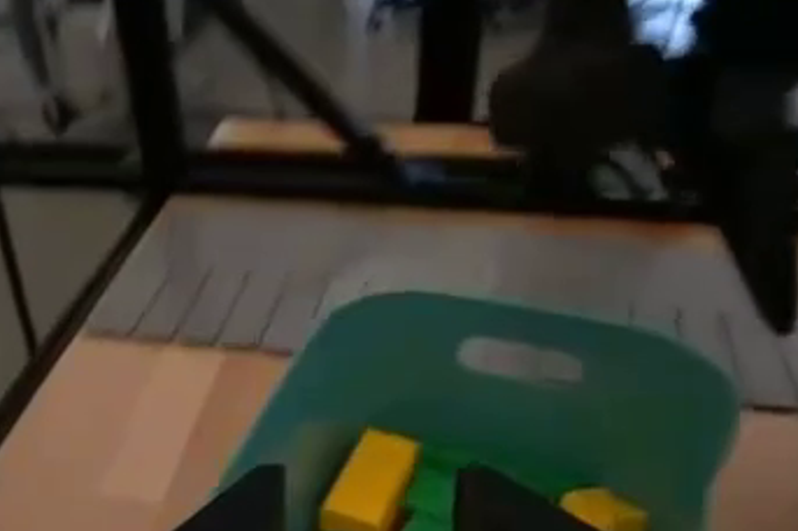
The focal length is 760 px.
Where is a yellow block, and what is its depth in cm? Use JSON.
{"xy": [364, 504], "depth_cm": 37.0}
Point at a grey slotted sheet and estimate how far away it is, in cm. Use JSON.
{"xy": [238, 273], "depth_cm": 62.4}
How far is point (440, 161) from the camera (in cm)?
71.8
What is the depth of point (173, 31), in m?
0.640
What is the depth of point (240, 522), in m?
0.085
